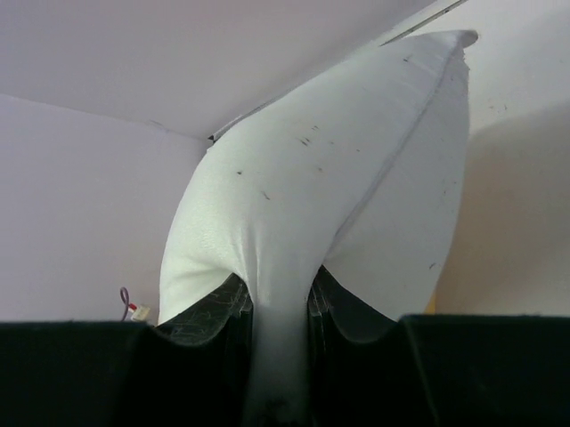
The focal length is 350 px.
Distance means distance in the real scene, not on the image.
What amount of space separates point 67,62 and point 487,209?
31.38 inches

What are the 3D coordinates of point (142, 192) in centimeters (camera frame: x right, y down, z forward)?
(-39.4, -7.5, 98.4)

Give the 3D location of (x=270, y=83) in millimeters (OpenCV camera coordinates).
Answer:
(-23, -308, 775)

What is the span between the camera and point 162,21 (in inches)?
22.49

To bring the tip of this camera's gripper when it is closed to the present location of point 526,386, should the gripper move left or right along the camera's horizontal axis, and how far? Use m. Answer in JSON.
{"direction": "right", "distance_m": 0.023}

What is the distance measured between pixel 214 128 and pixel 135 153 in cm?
23.8

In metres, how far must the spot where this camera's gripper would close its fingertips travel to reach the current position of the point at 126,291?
0.900

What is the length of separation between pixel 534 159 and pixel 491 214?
76mm

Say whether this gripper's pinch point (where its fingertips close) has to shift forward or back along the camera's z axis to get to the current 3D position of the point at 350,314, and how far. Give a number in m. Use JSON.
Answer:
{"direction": "back", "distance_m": 0.071}

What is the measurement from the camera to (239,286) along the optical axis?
9.9 centimetres

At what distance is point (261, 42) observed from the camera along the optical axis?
2.058 ft

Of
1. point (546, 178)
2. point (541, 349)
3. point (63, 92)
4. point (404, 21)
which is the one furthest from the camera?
point (63, 92)

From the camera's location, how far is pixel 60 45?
0.631 m

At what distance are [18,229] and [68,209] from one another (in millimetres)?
113

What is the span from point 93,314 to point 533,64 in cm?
100.9

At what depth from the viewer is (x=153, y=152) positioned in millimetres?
1013

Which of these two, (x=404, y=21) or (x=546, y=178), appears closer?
(x=546, y=178)

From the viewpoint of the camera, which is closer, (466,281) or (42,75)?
(466,281)

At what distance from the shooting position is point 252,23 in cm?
57.6

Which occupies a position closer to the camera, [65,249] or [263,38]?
[263,38]

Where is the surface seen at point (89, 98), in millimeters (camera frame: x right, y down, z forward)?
(-472, -299, 840)

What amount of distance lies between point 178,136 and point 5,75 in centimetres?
43.8

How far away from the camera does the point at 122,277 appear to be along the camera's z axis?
36.61 inches

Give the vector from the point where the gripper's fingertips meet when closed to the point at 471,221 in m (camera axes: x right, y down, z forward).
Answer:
(0.242, -0.015, 0.275)

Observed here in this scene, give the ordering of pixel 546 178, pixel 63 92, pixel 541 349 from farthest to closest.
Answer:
pixel 63 92 > pixel 546 178 > pixel 541 349

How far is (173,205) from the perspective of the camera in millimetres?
1035

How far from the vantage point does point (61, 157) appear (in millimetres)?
867
